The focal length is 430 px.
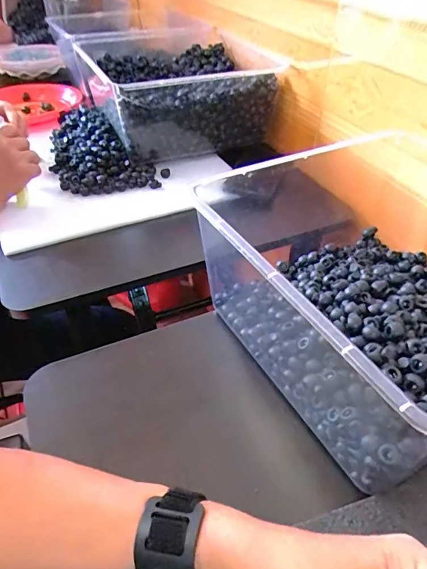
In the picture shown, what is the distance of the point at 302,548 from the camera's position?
22.5cm

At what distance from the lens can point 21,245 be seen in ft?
1.847

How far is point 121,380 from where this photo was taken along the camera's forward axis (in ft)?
1.326

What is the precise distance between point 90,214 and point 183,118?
0.231 metres

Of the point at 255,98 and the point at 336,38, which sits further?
the point at 336,38

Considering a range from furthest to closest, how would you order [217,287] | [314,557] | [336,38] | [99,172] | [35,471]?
[336,38]
[99,172]
[217,287]
[35,471]
[314,557]

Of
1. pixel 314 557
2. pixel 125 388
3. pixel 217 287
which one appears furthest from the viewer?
pixel 217 287

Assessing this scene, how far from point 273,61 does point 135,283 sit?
0.556 meters

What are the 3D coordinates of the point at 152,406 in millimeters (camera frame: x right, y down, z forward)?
(-56, 111, 388)

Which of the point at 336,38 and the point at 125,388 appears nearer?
the point at 125,388

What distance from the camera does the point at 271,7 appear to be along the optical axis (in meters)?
0.970

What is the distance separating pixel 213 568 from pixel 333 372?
6.55 inches

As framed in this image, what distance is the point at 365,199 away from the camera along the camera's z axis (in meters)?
0.567

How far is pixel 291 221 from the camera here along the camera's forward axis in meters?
0.552

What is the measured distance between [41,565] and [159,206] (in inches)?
19.11

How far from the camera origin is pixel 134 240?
602 mm

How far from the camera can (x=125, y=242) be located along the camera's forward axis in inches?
23.57

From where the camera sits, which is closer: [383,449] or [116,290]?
[383,449]

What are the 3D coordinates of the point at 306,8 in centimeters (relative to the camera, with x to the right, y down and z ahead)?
(22.3, -65.9, 101.7)

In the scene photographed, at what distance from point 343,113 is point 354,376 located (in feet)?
1.484

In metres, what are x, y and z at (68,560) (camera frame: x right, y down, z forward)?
(-0.085, 0.162, 0.250)

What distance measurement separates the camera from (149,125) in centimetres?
69.4

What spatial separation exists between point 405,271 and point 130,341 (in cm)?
33.1
